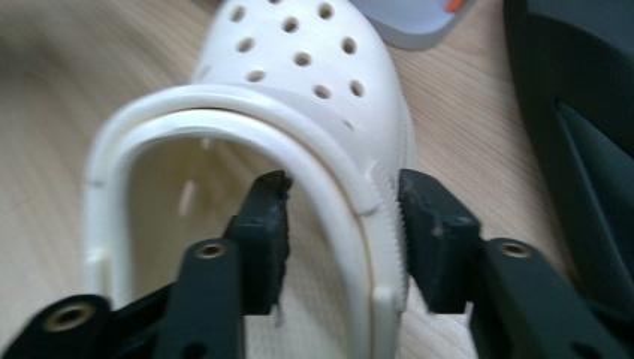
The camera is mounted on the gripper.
The real-world distance between the point at (x=453, y=130) and the point at (x=172, y=178) is approximately 146 millimetres.
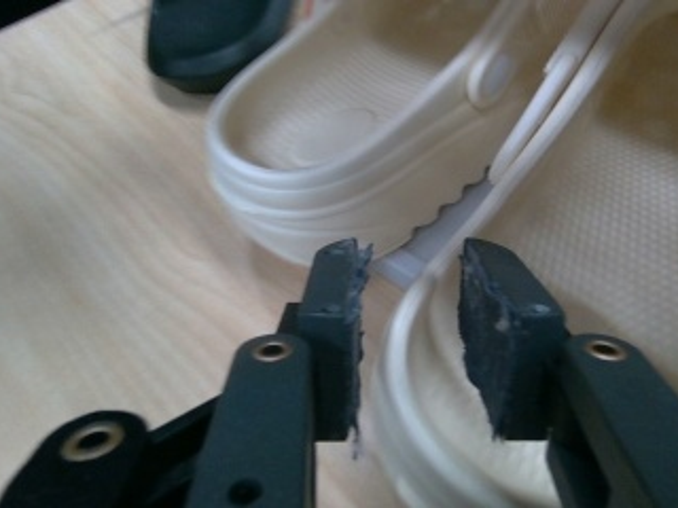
The real-world distance between the point at (x=123, y=418) and the point at (x=198, y=128) is approximately 236 millimetres.
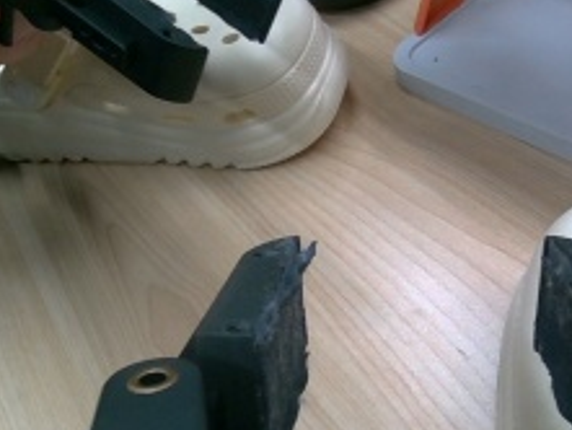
The real-world distance between the point at (x=34, y=89) and the point at (x=273, y=192) is approximately 139 millimetres.
